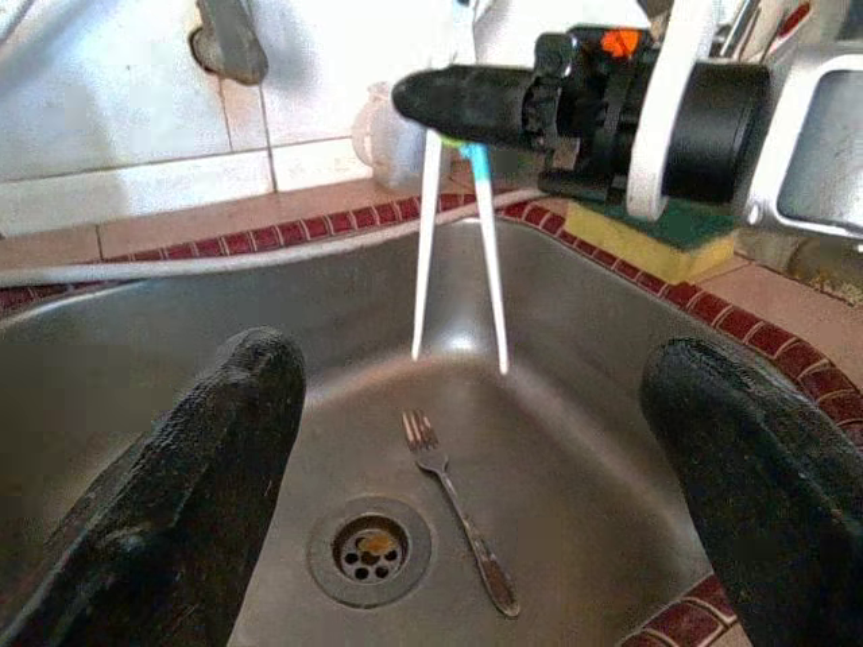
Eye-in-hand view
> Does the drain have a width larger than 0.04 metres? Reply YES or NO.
YES
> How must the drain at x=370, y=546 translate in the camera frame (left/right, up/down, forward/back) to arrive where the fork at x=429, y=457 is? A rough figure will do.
right by 0.04 metres, up by 0.05 metres, forward by 0.06 metres
